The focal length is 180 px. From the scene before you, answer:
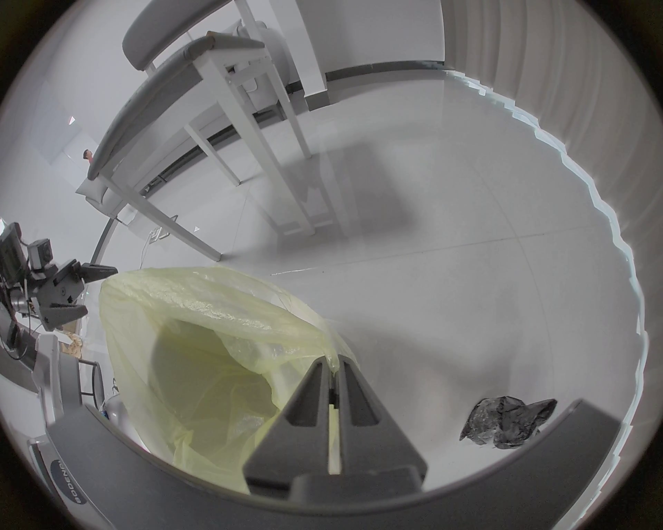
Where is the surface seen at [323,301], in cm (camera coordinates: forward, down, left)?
(38.2, 7.7, 1.8)

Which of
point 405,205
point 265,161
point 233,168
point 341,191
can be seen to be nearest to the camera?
point 265,161

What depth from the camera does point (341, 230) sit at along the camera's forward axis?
0.444m

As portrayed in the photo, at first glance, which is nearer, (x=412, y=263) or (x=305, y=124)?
(x=412, y=263)

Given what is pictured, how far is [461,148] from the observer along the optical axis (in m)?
0.468

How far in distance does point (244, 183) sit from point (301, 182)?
0.299 metres

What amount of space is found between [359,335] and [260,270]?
306mm

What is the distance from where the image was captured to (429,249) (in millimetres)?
362

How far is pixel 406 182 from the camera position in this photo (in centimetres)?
45.5

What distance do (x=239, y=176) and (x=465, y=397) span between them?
41.66 inches

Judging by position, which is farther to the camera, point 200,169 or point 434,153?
point 200,169

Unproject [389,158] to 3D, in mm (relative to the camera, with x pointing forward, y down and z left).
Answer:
(516, -348, -189)

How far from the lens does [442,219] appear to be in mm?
382

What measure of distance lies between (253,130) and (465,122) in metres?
0.877

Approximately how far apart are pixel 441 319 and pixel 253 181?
0.783 m

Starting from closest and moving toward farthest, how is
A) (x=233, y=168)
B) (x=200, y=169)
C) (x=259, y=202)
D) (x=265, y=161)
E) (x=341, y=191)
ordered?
(x=265, y=161)
(x=341, y=191)
(x=259, y=202)
(x=233, y=168)
(x=200, y=169)

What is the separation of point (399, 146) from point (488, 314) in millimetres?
579

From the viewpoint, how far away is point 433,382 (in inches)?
10.27

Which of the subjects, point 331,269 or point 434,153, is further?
point 434,153

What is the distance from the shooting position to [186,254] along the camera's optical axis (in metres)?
0.595

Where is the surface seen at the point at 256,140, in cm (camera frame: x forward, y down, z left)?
(22.6, -18.9, 11.4)

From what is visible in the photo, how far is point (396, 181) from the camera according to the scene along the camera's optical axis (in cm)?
46.6

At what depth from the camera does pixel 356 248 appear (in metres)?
0.411
